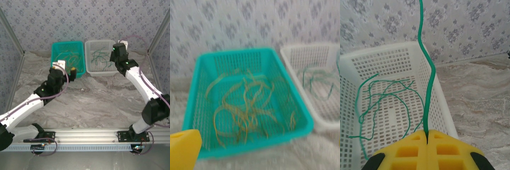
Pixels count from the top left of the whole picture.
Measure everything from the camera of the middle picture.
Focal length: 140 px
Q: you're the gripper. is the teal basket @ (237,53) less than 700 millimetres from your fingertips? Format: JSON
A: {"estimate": true}
